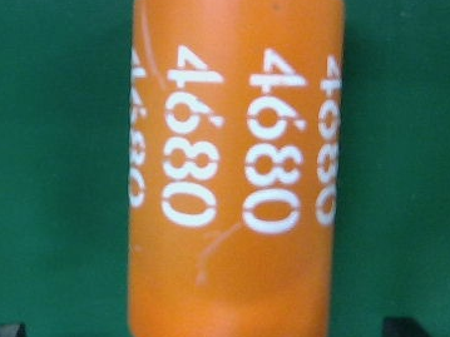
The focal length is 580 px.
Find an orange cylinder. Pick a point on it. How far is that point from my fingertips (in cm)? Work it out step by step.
Where the fingertips would meet: pixel (200, 333), depth ≈ 16.0 cm
Orange cylinder: pixel (237, 60), depth ≈ 11.1 cm
Forward = object depth - fingertip depth = 11.1 - 16.0 = -4.9 cm
Right of the fingertips ≈ 0.3 cm
Down from the fingertips ≈ -7.0 cm
Distance = √(forward² + right² + down²) = √((-4.9)² + 0.3² + (-7.0)²) = 8.5 cm
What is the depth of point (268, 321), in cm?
11.6
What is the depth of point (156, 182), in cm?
11.9
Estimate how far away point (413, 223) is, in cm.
14.8
